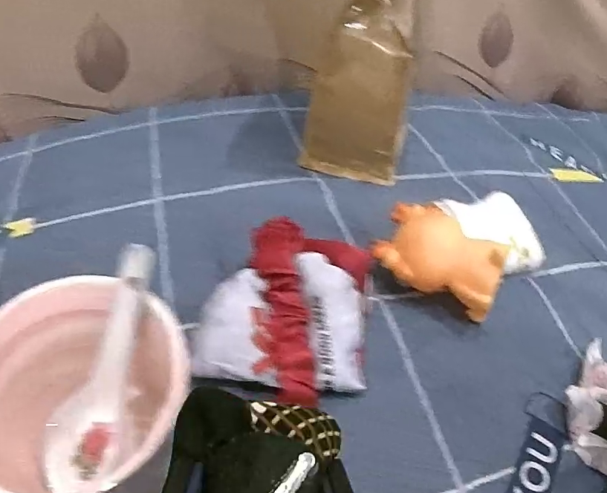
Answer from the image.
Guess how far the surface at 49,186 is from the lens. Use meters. 0.340 meters from the camera.
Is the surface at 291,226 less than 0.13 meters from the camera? no
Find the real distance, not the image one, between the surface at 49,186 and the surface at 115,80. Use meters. I'd say 0.144 meters.
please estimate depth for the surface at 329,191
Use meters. The camera is 0.352 meters from the surface at 329,191.
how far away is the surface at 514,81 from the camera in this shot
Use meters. 0.541 meters or so.
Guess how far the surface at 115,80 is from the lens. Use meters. Looks like 0.418 meters.
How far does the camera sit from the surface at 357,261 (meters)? The camera is 0.264 meters from the surface at 357,261.
